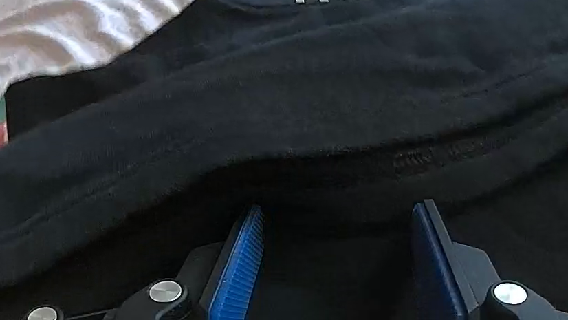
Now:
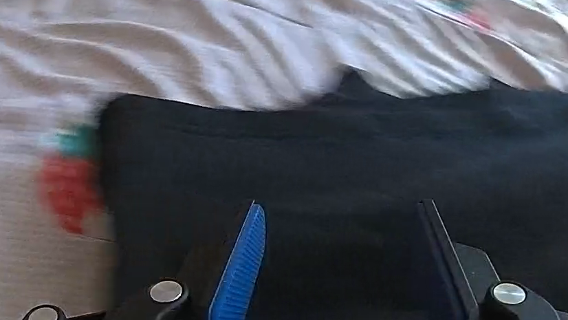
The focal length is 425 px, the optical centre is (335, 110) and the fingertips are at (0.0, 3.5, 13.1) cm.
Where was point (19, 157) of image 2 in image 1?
out of view
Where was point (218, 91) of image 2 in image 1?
[112, 31]
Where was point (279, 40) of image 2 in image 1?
out of view
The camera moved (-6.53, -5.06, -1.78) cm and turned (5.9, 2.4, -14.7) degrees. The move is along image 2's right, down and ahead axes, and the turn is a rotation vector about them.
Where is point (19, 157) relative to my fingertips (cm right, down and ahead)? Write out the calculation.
Same point in image 1: out of view, so can't triangulate
Depth ~ 18.5 cm
Right of the camera ~ -17.4 cm
Down from the camera ~ 2.6 cm
Offset = (right, down, depth) - fingertips = (-17.4, 2.6, 18.5) - (0.0, 3.5, 13.1) = (-17.4, -0.9, 5.4) cm
If I closed now, would that point be between the fingertips? no
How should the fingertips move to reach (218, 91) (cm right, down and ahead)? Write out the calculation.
Same point in image 1: (112, 31)
Lens distortion: too large to triangulate
Depth ~ 25.9 cm
Right of the camera ~ -7.3 cm
Down from the camera ~ -1.2 cm
Offset = (right, down, depth) - fingertips = (-7.3, -1.2, 25.9) - (0.0, 3.5, 13.1) = (-7.3, -4.7, 12.8) cm
If I closed now, would that point be between the fingertips? no
